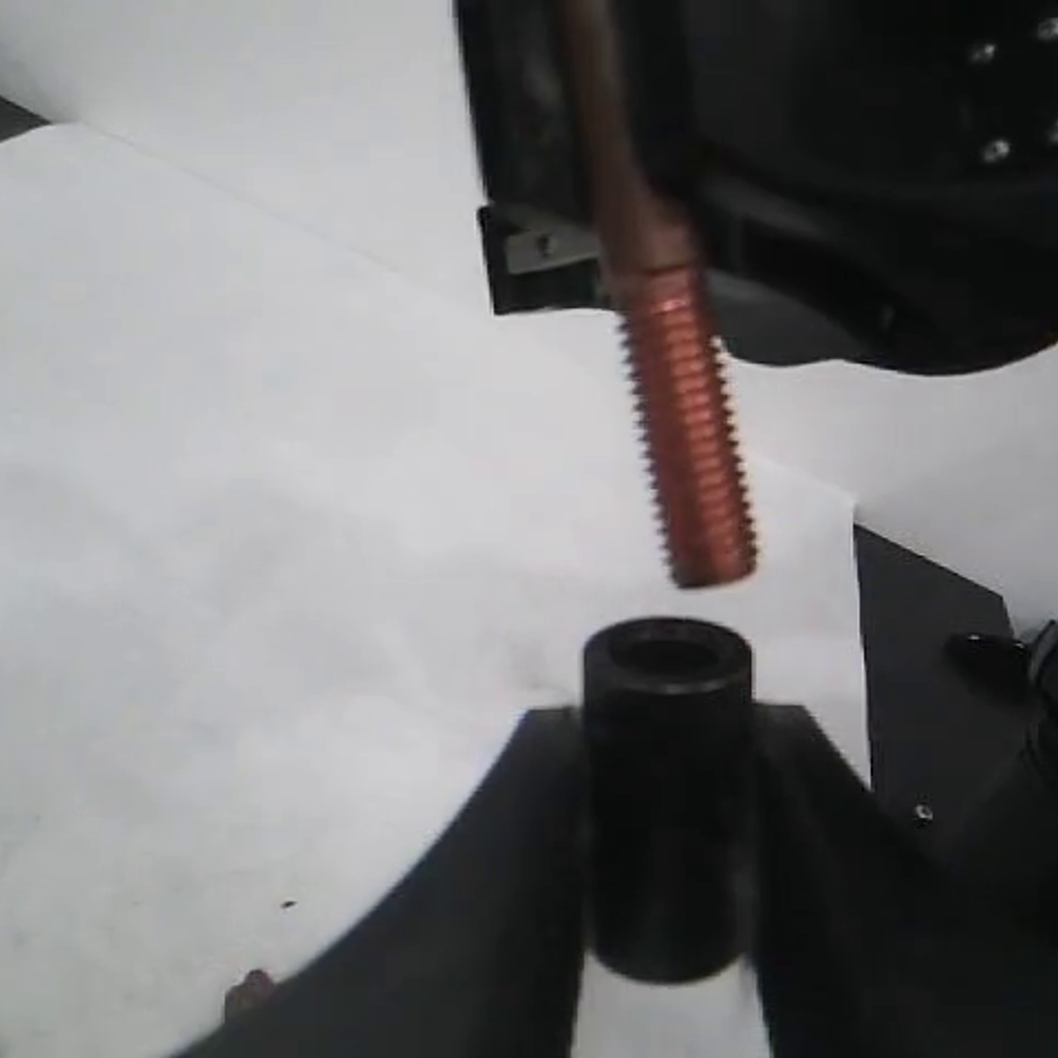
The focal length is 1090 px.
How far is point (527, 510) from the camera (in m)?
0.567
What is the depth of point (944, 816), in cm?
51.4
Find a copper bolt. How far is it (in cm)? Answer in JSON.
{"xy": [684, 441], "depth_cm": 10.7}
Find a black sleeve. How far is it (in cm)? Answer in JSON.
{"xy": [671, 796], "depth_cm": 10.2}
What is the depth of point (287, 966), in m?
0.326
